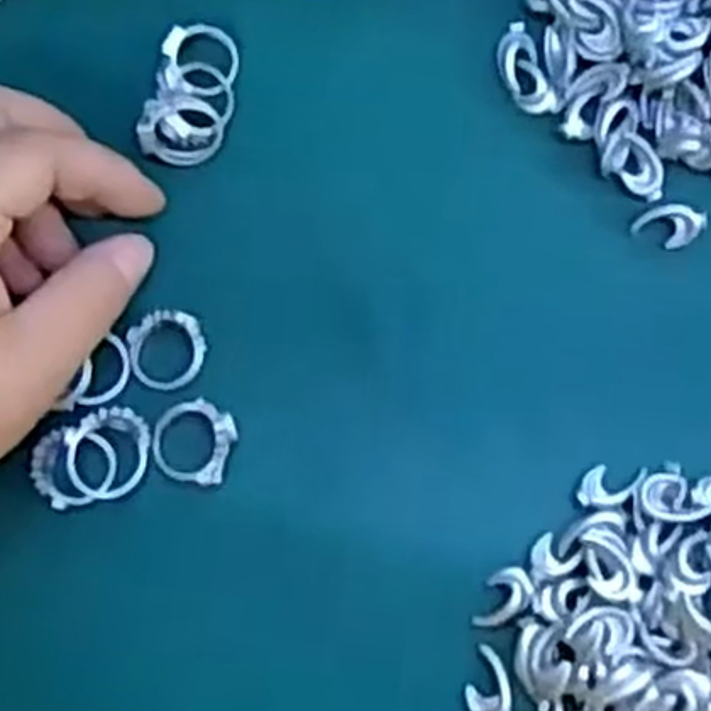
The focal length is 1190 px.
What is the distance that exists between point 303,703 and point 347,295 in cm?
11.2

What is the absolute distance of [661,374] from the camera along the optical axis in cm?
33.4

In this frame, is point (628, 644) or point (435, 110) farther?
point (435, 110)

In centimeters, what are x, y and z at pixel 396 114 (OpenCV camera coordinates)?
(1.2, -7.3, 35.3)

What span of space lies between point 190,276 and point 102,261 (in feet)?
0.09

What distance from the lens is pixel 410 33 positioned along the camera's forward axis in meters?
0.36

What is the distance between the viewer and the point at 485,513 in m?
0.33

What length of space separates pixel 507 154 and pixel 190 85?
0.313 ft

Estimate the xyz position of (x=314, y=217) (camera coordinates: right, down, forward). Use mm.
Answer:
(-12, -41, 350)

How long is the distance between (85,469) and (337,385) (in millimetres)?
73

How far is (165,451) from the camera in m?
0.34

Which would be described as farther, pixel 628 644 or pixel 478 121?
pixel 478 121

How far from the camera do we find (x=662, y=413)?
0.33 meters

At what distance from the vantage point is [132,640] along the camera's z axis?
1.099 ft

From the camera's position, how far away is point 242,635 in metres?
0.33

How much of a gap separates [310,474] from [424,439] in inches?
1.31

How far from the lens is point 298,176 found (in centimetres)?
35.1

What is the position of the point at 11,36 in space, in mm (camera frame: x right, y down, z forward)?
(-104, -97, 360)

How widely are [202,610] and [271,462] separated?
4.3cm

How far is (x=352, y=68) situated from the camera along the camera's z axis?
1.164 feet
